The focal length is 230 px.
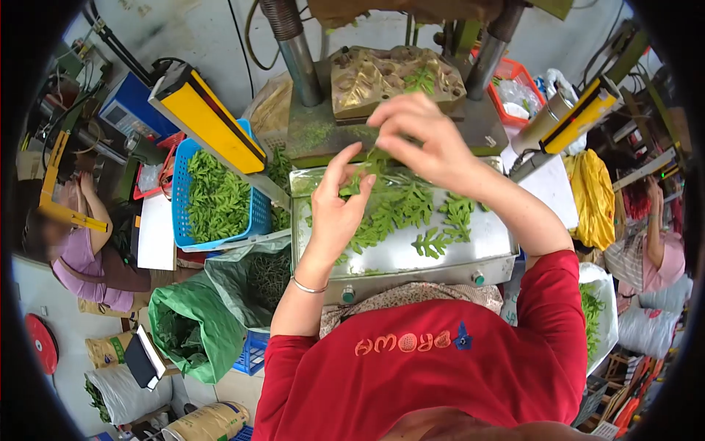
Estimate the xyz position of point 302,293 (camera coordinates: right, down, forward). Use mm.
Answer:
(-75, 101, 298)

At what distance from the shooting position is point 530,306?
20.6cm

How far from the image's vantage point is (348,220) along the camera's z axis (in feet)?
0.854

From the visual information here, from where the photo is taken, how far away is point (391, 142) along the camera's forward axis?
8.34 inches

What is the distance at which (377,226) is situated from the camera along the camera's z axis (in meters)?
0.463

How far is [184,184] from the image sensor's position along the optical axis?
0.570 m

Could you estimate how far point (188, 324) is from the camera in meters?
0.573

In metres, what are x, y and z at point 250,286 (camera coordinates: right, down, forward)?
(-0.423, 0.263, 0.803)

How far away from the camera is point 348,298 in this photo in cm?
45.6

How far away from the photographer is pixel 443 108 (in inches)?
15.31

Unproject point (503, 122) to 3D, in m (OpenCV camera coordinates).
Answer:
(0.401, -0.268, 0.477)

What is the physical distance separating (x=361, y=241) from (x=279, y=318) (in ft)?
0.726

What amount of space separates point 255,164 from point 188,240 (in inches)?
18.89

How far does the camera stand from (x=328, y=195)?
9.77 inches
